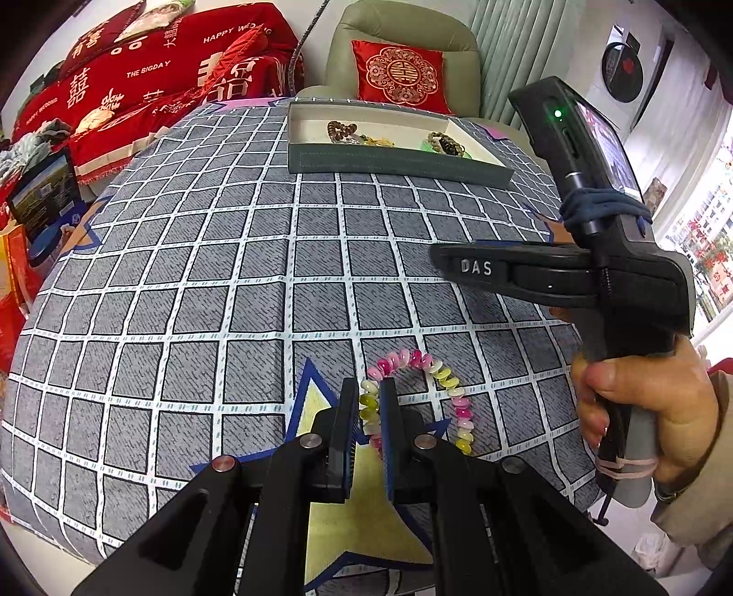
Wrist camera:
The actual distance between pixel [495, 398] and pixel [552, 397] is close to 5 cm.
From the lens, pixel [375, 406] is about 14 cm away.
From the viewpoint of this photo, pixel [486, 303] is 19 cm away.
Along the camera's viewing axis, pixel [353, 394] is 10 cm out.
Pixel [248, 329] appears at a camera distance of 15 cm.
The range from the camera to pixel [495, 398] is 15 cm.
The range from the camera to pixel [552, 397] is 16 cm.
Relative to the camera, pixel [151, 349] sits at a depth of 13 cm.
